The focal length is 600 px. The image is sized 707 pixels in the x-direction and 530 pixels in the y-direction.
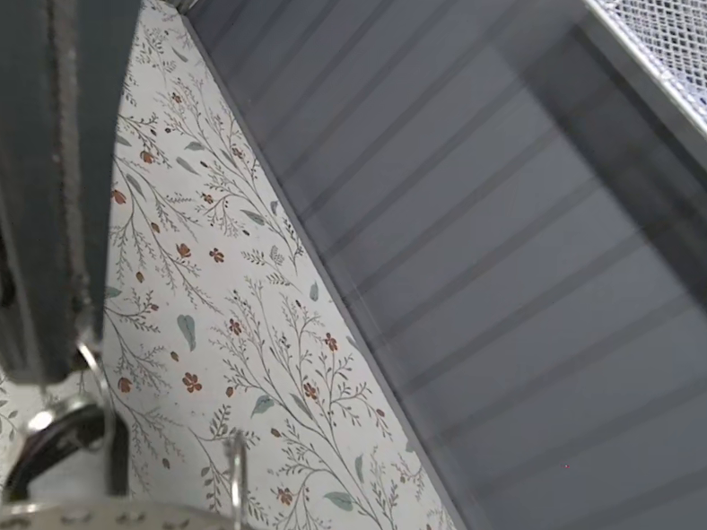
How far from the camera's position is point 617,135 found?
56.8cm

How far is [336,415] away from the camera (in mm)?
569

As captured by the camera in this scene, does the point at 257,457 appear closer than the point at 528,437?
Yes

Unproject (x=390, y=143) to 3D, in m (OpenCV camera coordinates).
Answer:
(0.035, -0.129, 0.685)

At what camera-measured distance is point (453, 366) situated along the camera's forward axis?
2.167ft

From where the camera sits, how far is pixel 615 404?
0.582m

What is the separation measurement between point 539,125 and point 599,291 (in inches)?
5.99

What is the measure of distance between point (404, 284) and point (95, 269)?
61.1 centimetres

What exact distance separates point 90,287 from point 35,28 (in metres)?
0.033

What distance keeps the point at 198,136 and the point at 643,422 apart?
0.498 m

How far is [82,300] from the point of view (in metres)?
0.080

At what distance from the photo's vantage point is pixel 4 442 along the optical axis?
1.084ft

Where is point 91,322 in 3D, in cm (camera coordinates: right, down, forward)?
(-3.8, 0.8, 8.1)

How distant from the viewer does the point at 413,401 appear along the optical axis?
0.687m

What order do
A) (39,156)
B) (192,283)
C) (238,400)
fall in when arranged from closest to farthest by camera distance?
(39,156), (238,400), (192,283)

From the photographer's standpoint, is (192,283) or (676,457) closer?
(192,283)

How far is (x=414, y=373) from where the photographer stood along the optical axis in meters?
0.684

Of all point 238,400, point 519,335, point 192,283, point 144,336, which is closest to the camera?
point 144,336

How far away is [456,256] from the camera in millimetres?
653

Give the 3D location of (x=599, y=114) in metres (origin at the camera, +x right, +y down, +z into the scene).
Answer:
(0.210, -0.127, 0.575)

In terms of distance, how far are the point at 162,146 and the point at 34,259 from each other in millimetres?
563

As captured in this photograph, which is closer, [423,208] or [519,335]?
[519,335]

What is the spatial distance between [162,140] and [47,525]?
56.2 cm
